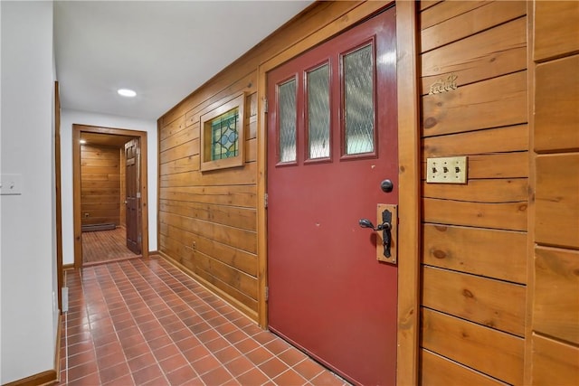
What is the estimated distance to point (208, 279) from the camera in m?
2.94

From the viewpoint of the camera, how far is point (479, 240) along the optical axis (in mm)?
1033

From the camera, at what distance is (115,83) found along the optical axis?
286 cm

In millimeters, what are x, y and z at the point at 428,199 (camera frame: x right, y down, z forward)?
(629, 29, 1169)

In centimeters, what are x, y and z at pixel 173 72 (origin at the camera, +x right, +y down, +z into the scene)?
(-118, -122, 262)

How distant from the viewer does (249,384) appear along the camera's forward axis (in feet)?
4.94

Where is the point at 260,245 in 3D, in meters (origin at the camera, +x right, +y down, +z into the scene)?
(-0.24, 0.43, 2.10)

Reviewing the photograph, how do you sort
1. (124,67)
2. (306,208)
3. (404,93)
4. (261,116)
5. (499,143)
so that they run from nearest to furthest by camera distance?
(499,143) < (404,93) < (306,208) < (261,116) < (124,67)

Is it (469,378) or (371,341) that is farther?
(371,341)

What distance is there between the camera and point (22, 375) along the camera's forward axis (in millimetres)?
1429

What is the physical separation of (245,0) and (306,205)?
1.34m

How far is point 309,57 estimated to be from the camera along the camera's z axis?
171cm

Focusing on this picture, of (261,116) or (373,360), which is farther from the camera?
(261,116)

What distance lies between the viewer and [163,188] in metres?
4.22

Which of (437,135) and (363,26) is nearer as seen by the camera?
(437,135)

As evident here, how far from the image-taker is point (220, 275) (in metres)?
2.70

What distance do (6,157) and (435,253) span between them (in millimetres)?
2240

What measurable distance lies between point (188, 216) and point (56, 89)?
180cm

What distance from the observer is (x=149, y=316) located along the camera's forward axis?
7.55ft

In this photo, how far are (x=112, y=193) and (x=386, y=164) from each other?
8472 millimetres

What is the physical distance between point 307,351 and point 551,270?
4.83 feet

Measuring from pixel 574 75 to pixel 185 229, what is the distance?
3584 mm

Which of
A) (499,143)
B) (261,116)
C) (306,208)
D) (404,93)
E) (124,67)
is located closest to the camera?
(499,143)
